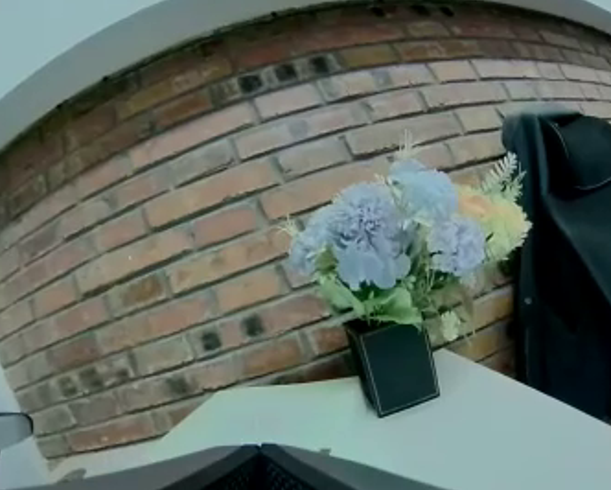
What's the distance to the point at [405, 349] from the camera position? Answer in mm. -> 312
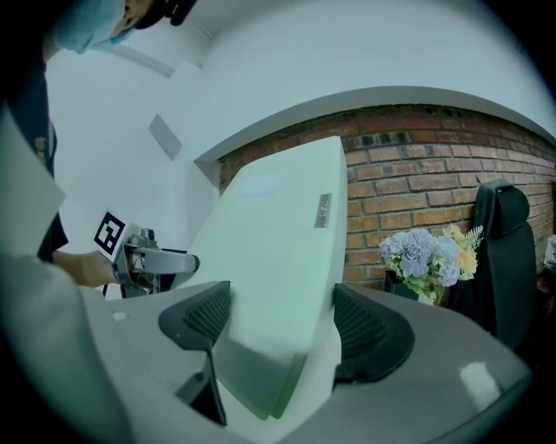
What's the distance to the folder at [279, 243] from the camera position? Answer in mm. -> 102
